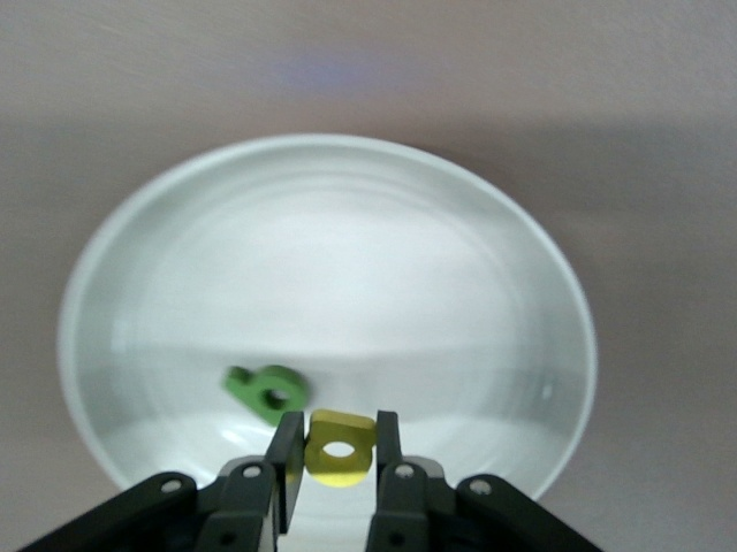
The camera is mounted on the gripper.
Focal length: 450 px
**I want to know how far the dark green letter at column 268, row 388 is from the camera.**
It's about 185mm away.

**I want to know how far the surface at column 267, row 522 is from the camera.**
It's about 98mm away.

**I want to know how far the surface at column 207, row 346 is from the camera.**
It's about 183mm away.

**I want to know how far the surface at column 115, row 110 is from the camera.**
It's about 154mm away.

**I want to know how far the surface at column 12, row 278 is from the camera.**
It's about 179mm away.

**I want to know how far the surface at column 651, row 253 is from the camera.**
It's about 171mm away.

